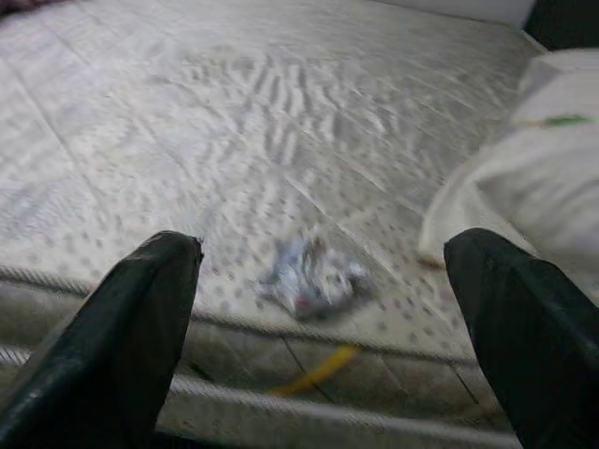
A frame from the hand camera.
Q: Is the spot at pixel (339, 209) more than 0.2 m from where the picture was taken?
(A) No (B) Yes
A: B
Q: Please give distance of the spot at pixel (426, 395) from the spot at pixel (266, 54).
(A) 1.141 m (B) 0.651 m
A: B
Q: Estimate the distance from the camera to the spot at pixel (248, 143).
(A) 0.487 m (B) 0.710 m
A: A
Q: Who's farther from the camera here, the spot at pixel (182, 133) or the spot at pixel (266, 54)?
(A) the spot at pixel (182, 133) (B) the spot at pixel (266, 54)
A: B
Q: Which object, the spot at pixel (426, 395) or the spot at pixel (226, 102), has more distance to the camera?
(A) the spot at pixel (226, 102) (B) the spot at pixel (426, 395)
A: A
Q: Distance of the spot at pixel (528, 232) from the lens?
(A) 0.117 m (B) 0.205 m (C) 0.067 m (D) 0.357 m
A: D
